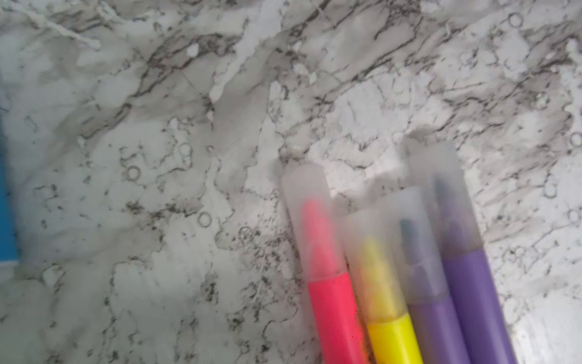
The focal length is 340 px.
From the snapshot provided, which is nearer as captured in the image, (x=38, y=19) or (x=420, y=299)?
(x=420, y=299)

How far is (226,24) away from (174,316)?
0.102 metres

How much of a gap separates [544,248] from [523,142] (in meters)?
0.037

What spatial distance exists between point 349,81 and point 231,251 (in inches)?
2.86

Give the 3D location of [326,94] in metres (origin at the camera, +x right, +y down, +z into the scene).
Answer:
(0.013, -0.029, 0.131)

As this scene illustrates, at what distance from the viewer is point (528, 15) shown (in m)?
0.136

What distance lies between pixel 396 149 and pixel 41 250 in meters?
0.134

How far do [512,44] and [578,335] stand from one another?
0.103m

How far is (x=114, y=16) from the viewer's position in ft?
0.446

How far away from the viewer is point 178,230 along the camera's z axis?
123mm

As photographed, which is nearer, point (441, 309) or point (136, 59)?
point (441, 309)

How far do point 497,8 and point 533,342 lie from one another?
116 millimetres

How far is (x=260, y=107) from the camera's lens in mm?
131

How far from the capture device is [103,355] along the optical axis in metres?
0.116

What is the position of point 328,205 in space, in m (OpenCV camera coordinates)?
(0.013, 0.008, 0.120)

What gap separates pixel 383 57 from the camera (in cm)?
13.3

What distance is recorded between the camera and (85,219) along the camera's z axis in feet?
0.407

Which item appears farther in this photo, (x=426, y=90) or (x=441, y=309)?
(x=426, y=90)

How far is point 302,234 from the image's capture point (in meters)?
0.119

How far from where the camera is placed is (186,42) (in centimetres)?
13.4

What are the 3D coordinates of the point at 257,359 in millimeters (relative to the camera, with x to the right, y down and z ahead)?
(-12, 60, 116)
